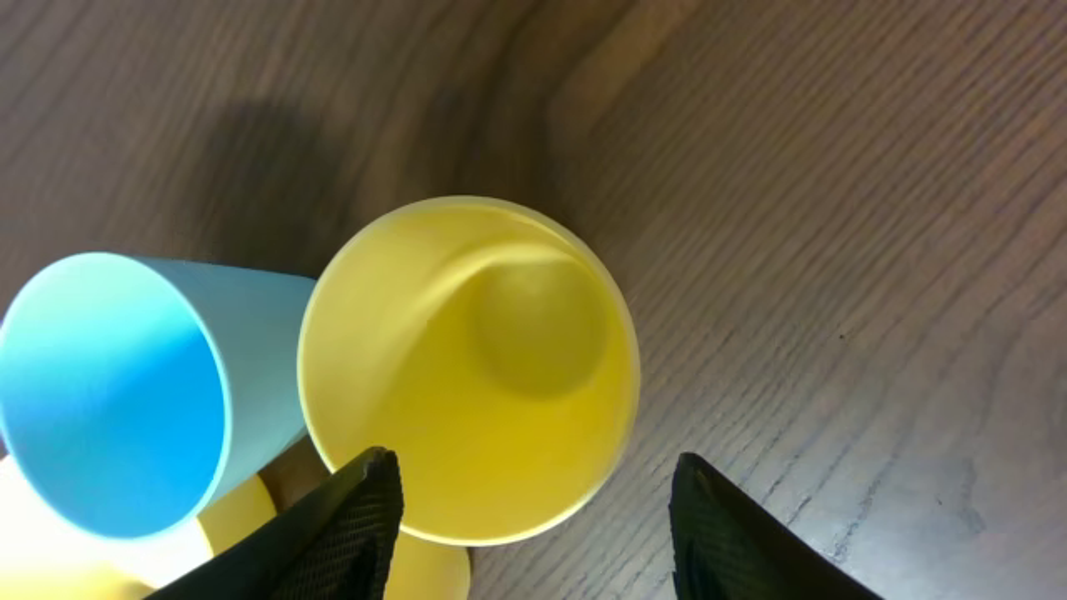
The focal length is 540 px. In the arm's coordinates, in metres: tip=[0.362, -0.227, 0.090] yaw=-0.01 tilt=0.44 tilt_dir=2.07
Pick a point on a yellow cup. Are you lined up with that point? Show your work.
Yellow cup: pixel (472, 365)
Spot straight below the gripper: (590, 389)
Offset right in the image ≈ -0.041 m
Offset up in the image ≈ 0.007 m
Image right, in the arm's axes = (cos(yaw), sin(yaw)) = (cos(-0.01), sin(-0.01)) = (1.000, -0.010)
Image up, in the arm's axes = (-sin(yaw), cos(yaw)) = (0.010, 1.000)
Move = offset right · image right + offset up · image up = -0.041 · (1.000, -0.010) + 0.007 · (0.010, 1.000) = (-0.041, 0.007) m
Goal = tip + move = (0.362, -0.227) + (-0.041, 0.007) = (0.321, -0.220) m
Distance to move = √((-0.041)² + 0.007²) = 0.042 m
Lined up (within 0.02 m)? 0.042 ≥ 0.02, so no
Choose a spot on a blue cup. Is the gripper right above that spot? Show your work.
Blue cup: pixel (150, 400)
Spot straight below the gripper: (590, 389)
Offset right in the image ≈ -0.134 m
Offset up in the image ≈ -0.002 m
Image right, in the arm's axes = (cos(yaw), sin(yaw)) = (cos(-0.01), sin(-0.01)) = (1.000, -0.010)
Image up, in the arm's axes = (-sin(yaw), cos(yaw)) = (0.010, 1.000)
Move = offset right · image right + offset up · image up = -0.134 · (1.000, -0.010) + (-0.002) · (0.010, 1.000) = (-0.134, -0.001) m
Goal = tip + move = (0.362, -0.227) + (-0.134, -0.001) = (0.228, -0.228) m
Distance to move = √((-0.134)² + (-0.001)²) = 0.134 m
Lined up (within 0.02 m)? 0.134 ≥ 0.02, so no
